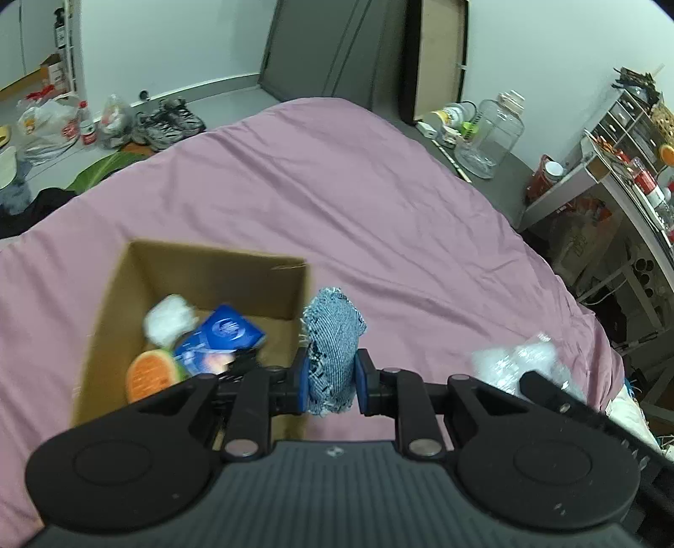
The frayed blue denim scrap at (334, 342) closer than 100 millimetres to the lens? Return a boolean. false
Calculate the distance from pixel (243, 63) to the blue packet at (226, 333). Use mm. approximately 1524 millimetres
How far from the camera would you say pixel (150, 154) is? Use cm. approximately 93.2 centimetres
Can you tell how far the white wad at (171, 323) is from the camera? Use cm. approximately 23.9 centimetres
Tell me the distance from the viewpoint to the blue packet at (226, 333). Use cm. approximately 25.3 centimetres
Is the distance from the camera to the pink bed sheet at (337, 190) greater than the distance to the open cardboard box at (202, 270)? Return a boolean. true
